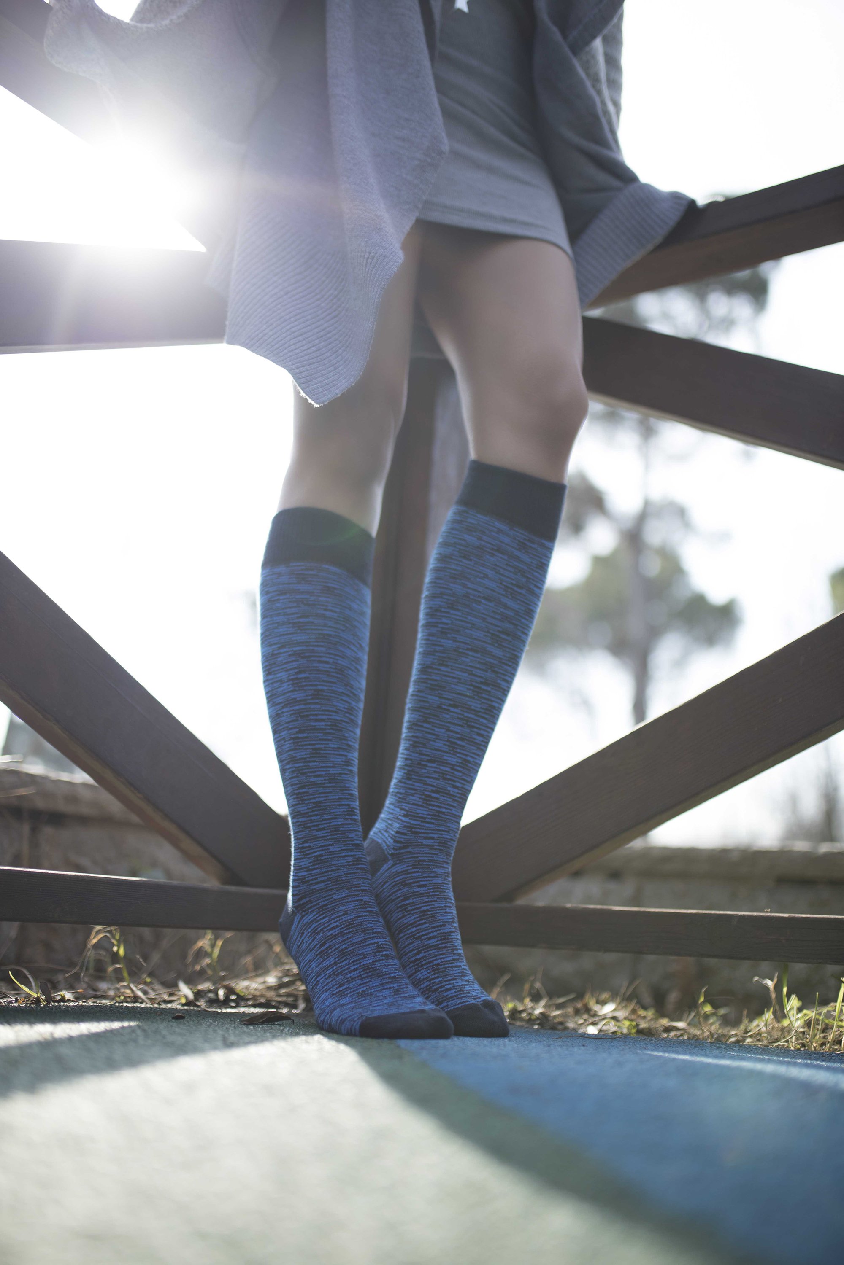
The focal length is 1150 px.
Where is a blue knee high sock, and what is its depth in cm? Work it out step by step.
Position in the image: (458, 720)
Edge pixels: (418, 988), (499, 467)
Apparent size = √((499 − 418)² + (988 − 467)²) = 527 px
Actual size ≈ 39.9 cm
Distance from the camera = focal length × actual size / apparent size = 1150 × 39.9 / 527 = 87.1 cm
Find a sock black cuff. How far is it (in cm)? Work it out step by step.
Position in the image: (320, 542)
Edge pixels: (270, 530), (372, 553)
Apparent size = √((372 − 270)² + (553 − 530)²) = 105 px
Actual size ≈ 8.5 cm
Distance from the camera = focal length × actual size / apparent size = 1150 × 8.5 / 105 = 93.1 cm
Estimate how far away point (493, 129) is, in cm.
99.8
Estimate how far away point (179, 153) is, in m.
0.941
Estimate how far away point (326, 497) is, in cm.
95.1
